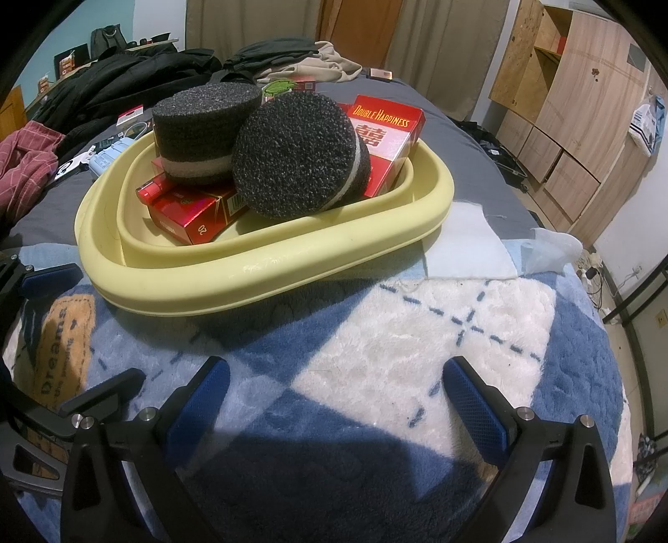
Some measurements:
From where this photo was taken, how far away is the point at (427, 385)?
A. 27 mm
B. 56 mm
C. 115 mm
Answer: C. 115 mm
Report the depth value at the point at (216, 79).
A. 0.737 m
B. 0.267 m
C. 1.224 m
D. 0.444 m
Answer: D. 0.444 m
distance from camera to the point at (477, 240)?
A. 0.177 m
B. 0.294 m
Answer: A. 0.177 m
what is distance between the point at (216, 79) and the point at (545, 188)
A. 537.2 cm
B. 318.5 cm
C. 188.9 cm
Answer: C. 188.9 cm
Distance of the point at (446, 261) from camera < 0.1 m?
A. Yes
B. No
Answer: B. No
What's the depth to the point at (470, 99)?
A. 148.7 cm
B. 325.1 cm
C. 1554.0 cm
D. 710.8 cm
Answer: A. 148.7 cm
